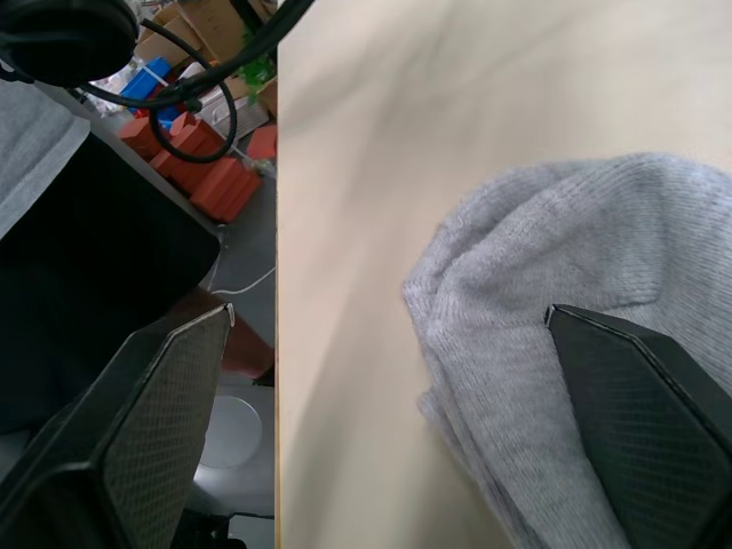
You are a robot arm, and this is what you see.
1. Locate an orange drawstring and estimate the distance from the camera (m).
I'd need a view that shows the orange drawstring, and this one doesn't.
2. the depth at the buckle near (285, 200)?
I don't see any buckle in this image.
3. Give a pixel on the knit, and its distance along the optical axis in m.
(548, 376), 0.095m
